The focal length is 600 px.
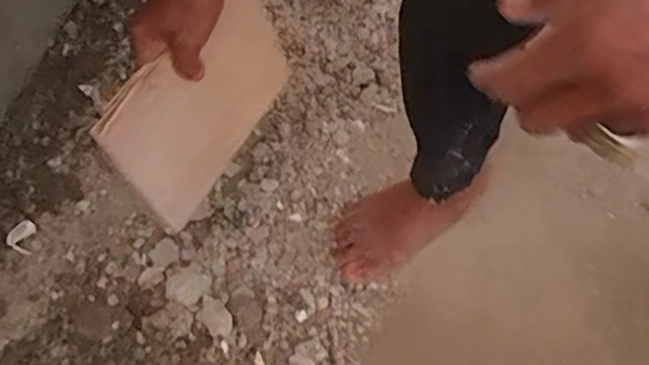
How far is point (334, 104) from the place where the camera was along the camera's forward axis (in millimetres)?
877

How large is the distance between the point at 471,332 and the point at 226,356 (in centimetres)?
29.2

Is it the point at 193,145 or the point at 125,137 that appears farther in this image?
the point at 193,145

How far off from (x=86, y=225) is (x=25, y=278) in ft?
0.30

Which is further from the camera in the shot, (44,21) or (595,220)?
(44,21)

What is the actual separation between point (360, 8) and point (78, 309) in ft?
2.02

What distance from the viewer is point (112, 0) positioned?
96.2 cm

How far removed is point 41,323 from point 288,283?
0.28m

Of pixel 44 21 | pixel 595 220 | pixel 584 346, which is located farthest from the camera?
pixel 44 21

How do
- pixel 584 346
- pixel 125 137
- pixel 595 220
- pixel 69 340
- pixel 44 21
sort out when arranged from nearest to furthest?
1. pixel 125 137
2. pixel 69 340
3. pixel 584 346
4. pixel 595 220
5. pixel 44 21

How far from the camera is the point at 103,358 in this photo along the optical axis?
25.93 inches

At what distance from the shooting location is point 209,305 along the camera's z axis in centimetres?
68.5

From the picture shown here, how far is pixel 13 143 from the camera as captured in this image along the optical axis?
2.570 ft

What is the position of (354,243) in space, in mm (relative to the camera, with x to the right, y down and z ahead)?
(33, 70, 739)

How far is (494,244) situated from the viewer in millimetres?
802

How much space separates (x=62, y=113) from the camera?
820 mm

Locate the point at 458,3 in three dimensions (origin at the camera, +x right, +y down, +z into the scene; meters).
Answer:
(0.098, -0.133, 0.441)

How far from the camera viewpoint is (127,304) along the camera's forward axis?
691 mm

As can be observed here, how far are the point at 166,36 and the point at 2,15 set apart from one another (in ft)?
1.63

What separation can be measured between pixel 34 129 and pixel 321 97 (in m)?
0.41

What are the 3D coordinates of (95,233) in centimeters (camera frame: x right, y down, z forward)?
(-28.7, 6.2, 74.0)

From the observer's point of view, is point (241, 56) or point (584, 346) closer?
point (241, 56)

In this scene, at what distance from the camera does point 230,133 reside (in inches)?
24.36
